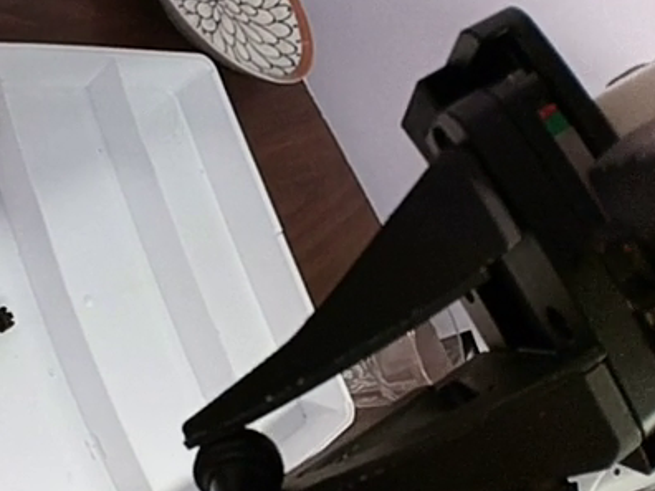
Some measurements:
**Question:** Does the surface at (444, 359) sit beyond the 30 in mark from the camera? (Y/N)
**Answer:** N

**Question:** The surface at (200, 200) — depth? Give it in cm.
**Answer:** 36.9 cm

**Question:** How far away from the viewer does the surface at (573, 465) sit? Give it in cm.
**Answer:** 8.8 cm

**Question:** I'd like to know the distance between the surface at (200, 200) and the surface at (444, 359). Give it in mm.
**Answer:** 231 mm

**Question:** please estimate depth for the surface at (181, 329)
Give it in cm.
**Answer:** 31.1 cm

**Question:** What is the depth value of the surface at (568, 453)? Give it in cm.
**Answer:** 8.8 cm

